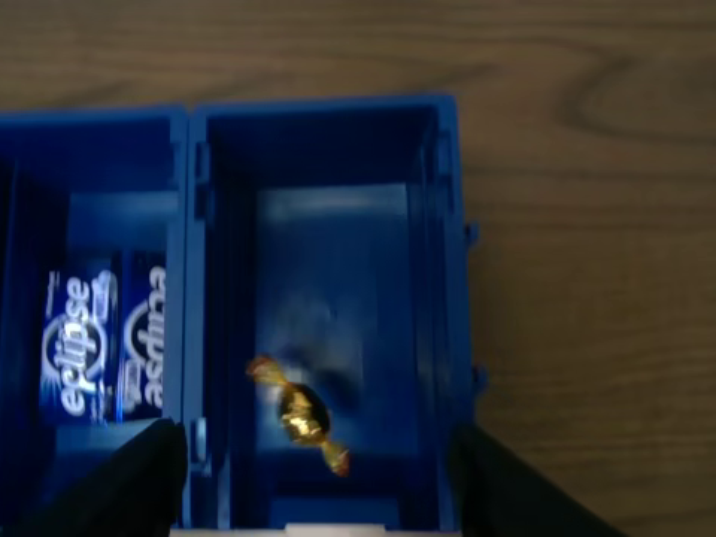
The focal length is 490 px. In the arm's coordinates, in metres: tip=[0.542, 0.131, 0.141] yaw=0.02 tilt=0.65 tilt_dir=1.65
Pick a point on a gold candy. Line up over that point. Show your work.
Gold candy: at (302, 413)
Where the gripper would land: (338, 380)
Offset right in the image: about -0.013 m
Offset up in the image: about -0.012 m
Image right, in the arm's axes = (cos(yaw), sin(yaw)) = (cos(0.02), sin(0.02)) = (1.000, 0.020)
Image up, in the arm's axes = (-sin(yaw), cos(yaw)) = (-0.020, 1.000)
Move = offset right * image right + offset up * image up = -0.013 * (1.000, 0.020) + (-0.012) * (-0.020, 1.000) = (-0.013, -0.012) m
Goal = tip + move = (0.542, 0.131) + (-0.013, -0.012) = (0.529, 0.119) m
Distance to move = sqrt((-0.013)^2 + (-0.012)^2) = 0.018 m
Lined up already (within 0.02 m)? 0.018 < 0.02, so yes
